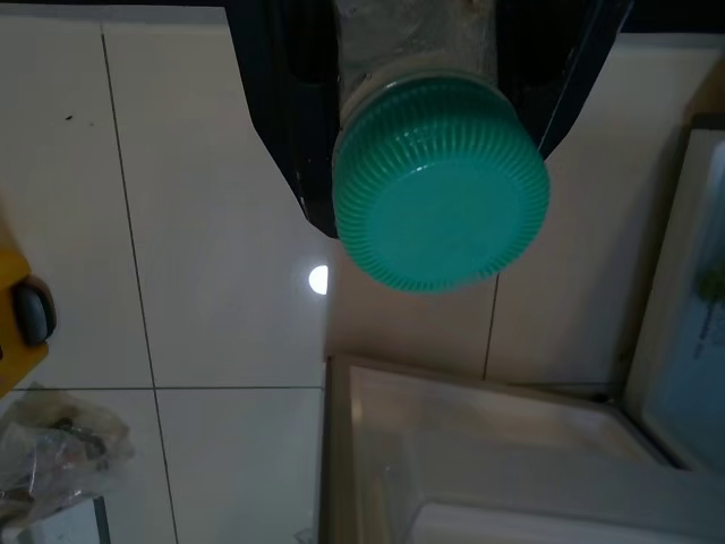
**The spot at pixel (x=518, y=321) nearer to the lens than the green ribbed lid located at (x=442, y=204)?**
no

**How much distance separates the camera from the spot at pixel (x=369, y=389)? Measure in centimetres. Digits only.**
70.2

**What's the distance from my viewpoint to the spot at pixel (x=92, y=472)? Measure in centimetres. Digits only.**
77.4

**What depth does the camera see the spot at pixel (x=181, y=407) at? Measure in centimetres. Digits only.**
80.8

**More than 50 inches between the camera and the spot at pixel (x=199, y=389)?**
no

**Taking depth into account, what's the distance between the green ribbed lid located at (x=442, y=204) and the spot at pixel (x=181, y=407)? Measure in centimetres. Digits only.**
85.1

